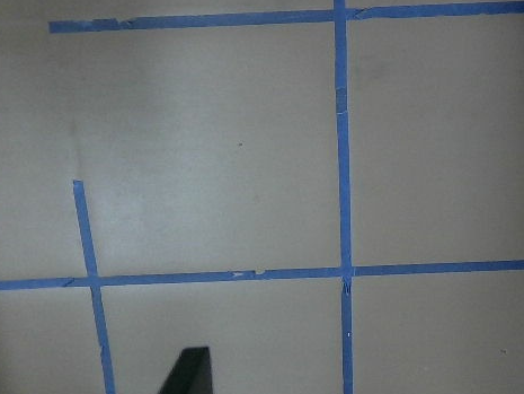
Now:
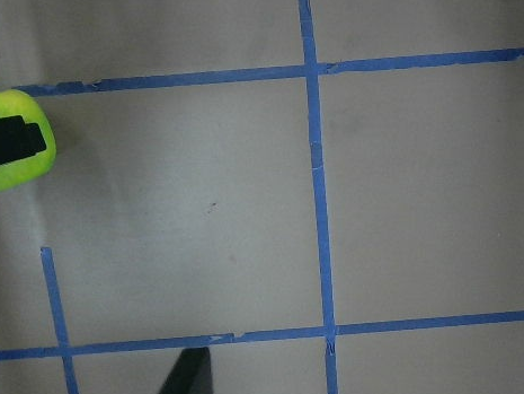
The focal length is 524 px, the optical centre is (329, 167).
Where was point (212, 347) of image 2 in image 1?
[233, 282]
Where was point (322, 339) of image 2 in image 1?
[339, 279]
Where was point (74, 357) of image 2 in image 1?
[103, 288]
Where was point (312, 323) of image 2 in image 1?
[330, 263]
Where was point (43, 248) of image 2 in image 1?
[75, 181]
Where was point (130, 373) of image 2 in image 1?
[154, 304]
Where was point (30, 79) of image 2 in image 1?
[66, 15]
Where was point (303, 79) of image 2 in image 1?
[332, 24]
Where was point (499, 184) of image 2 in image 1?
[518, 135]
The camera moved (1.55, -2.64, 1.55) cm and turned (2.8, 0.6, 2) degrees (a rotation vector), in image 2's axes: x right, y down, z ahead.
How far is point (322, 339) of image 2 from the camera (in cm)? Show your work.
Match in image 1: (339, 279)
Lens distortion: small
Without the rotation = (339, 279) rotated by (-2.8, -0.6, -2) degrees = (338, 306)
Shift in y = 306 - 339 = -33 px
Pixels from centre = 306 - 167 = 139 px
Depth = (focal length × move down - pixels from centre × move ahead) / shift = (524 × (-2.64) - 139 × 1.55) / (-33) = (-1383.36 - 215.45) / (-33) = -1598.81 / (-33) = 48.4 cm
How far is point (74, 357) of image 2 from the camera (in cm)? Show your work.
Match in image 1: (103, 288)
Lens distortion: small
Without the rotation = (103, 288) rotated by (-2.8, -0.6, -2) degrees = (98, 324)
Shift in y = 324 - 357 = -33 px
Pixels from centre = 324 - 167 = 157 px
Depth = (focal length × move down - pixels from centre × move ahead) / shift = (524 × (-2.64) - 157 × 1.55) / (-33) = (-1383.36 - 243.35) / (-33) = -1626.71 / (-33) = 49.3 cm
